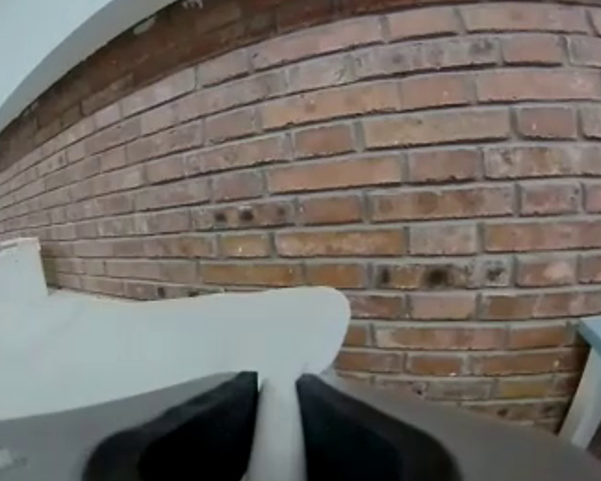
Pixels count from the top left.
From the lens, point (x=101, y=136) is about 61.1 cm away.
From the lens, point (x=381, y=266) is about 47.8 cm away.
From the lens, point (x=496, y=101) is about 36.6 cm away.
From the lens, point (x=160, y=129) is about 54.8 cm away.
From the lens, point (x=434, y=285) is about 45.7 cm away.
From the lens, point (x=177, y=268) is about 61.7 cm away.
